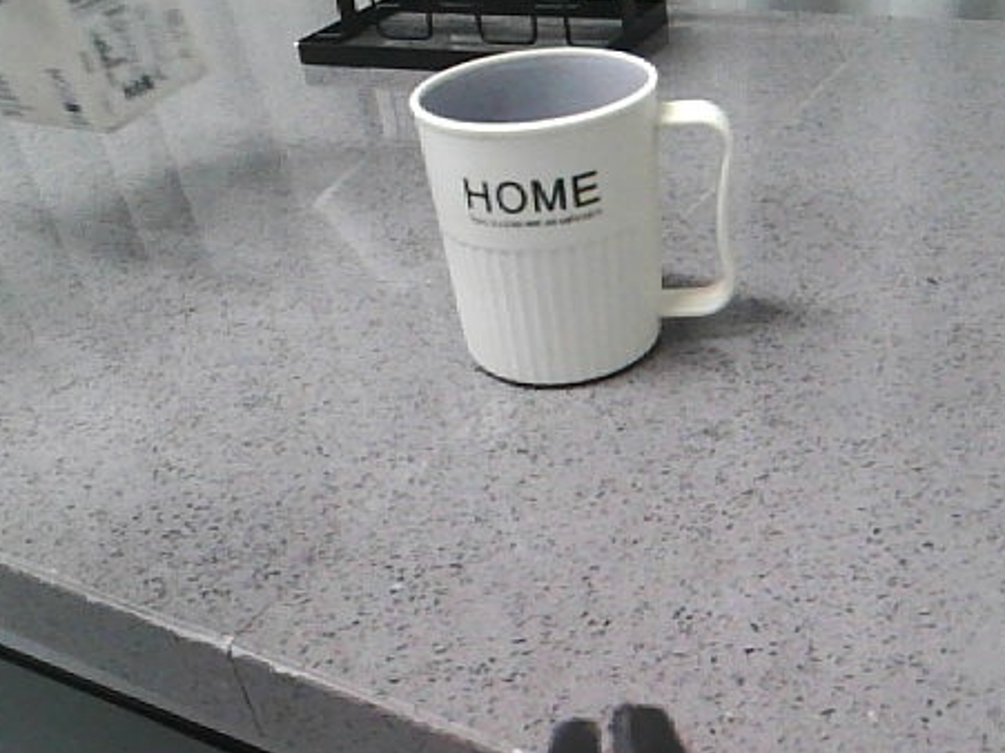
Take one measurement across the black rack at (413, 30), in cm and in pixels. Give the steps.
Physical span ~ 24.6 cm
Edges: (319, 30), (658, 30)
Span in the image = 658 - 319 = 339 px
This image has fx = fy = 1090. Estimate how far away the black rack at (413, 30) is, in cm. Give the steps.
Depth = focal length * physical span / span in the image = 1090 * 24.6 / 339 = 79.1 cm
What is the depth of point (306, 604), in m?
0.308
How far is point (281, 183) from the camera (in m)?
0.586
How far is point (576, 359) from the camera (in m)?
0.378
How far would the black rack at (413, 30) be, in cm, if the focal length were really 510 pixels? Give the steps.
Depth = focal length * physical span / span in the image = 510 * 24.6 / 339 = 37.0 cm
